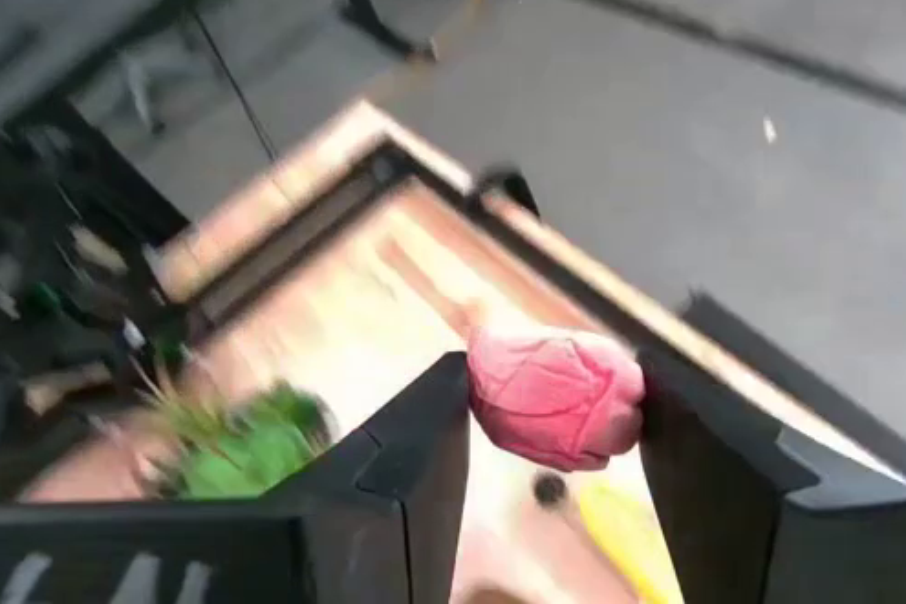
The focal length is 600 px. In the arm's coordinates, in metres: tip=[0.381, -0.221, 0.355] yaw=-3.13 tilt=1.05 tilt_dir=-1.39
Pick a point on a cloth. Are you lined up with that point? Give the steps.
Cloth: pixel (555, 376)
Going straight down, the gripper lands at: (561, 376)
Gap right in the picture ≈ 0.001 m
Gap up in the picture ≈ -0.007 m
Picture right, in the arm's axes = (cos(yaw), sin(yaw)) = (cos(-3.13), sin(-3.13)) = (-1.000, -0.012)
Picture up, in the arm's axes = (-sin(yaw), cos(yaw)) = (0.012, -1.000)
Move = gap right * picture right + gap up * picture up = 0.001 * (-1.000, -0.012) + (-0.007) * (0.012, -1.000) = (-0.001, 0.007) m
Goal = tip + move = (0.381, -0.221) + (-0.001, 0.007) = (0.380, -0.214) m
Distance to move = sqrt((-0.001)^2 + 0.007^2) = 0.007 m
Lined up (within 0.02 m)? 0.007 < 0.02, so yes
